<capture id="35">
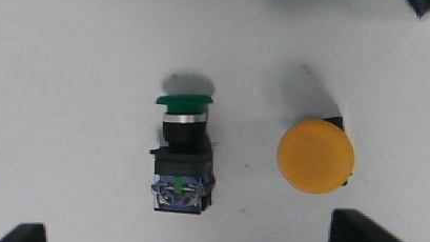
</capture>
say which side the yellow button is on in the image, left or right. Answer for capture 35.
right

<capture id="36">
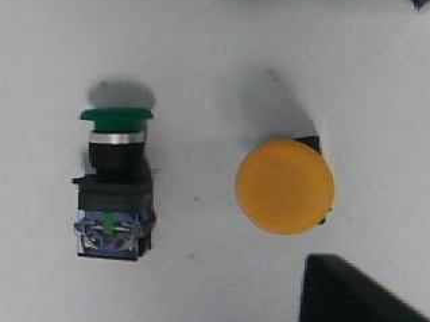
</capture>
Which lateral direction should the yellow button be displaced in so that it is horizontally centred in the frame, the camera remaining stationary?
left

